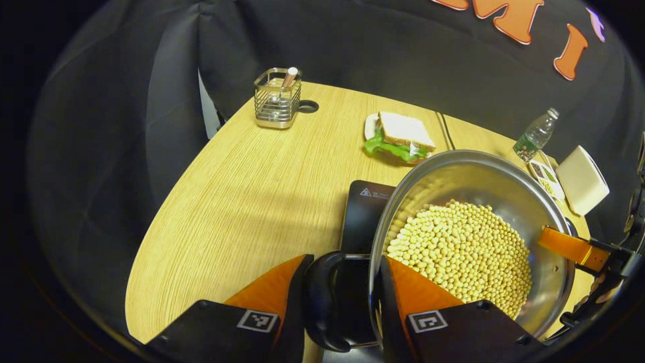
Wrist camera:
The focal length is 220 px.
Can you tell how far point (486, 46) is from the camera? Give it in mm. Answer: 294mm
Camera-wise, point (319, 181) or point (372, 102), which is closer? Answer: Point (319, 181)
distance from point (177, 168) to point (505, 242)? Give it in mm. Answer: 699mm
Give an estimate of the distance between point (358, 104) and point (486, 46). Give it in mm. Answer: 390mm
